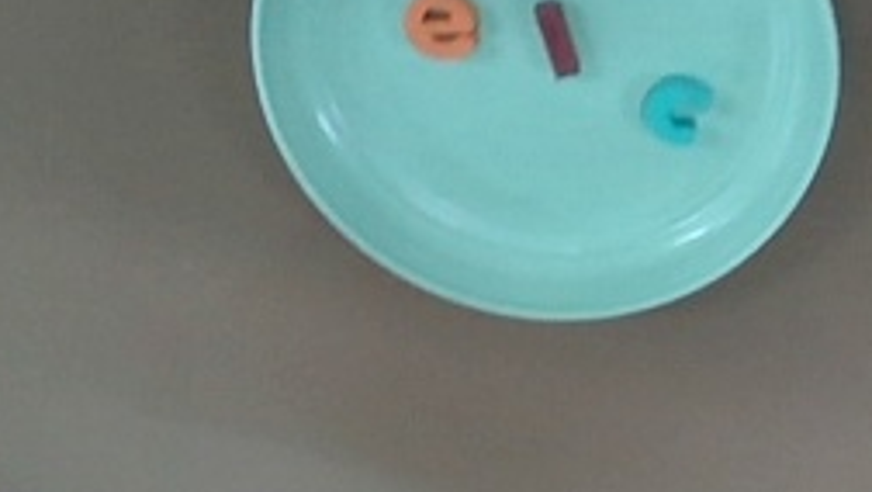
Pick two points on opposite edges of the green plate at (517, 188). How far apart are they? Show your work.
True size ≈ 19.6 cm
Edges: (250, 50), (835, 50)
Apparent size = 835 - 250 = 585 px
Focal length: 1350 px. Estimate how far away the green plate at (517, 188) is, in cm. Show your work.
Distance = focal length * true size / apparent size = 1350 * 19.6 / 585 = 45.2 cm
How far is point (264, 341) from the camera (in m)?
0.547
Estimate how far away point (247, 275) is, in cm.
53.1
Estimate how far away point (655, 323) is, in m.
0.528
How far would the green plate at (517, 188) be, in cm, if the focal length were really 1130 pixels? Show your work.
Distance = focal length * true size / apparent size = 1130 * 19.6 / 585 = 37.9 cm
